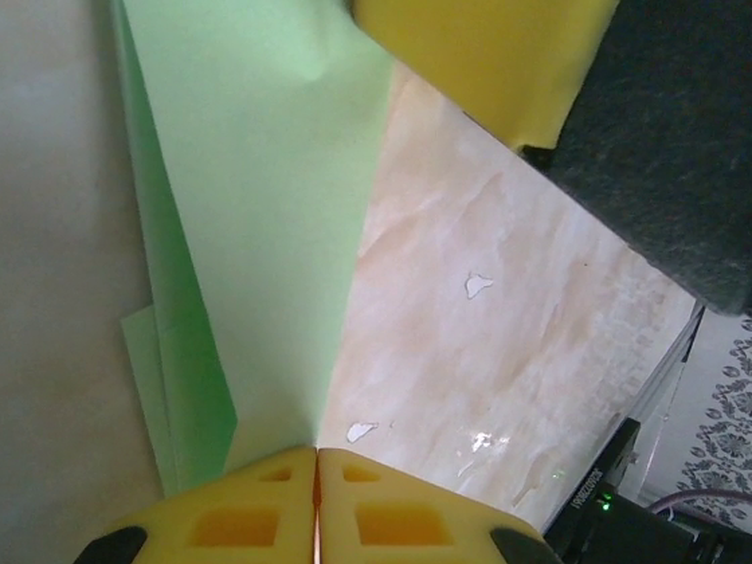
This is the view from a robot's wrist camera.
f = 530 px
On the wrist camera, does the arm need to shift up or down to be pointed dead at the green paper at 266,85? Up.
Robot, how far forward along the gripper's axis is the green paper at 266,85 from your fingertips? 1.1 cm.
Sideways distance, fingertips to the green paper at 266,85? Left: 0.8 cm.
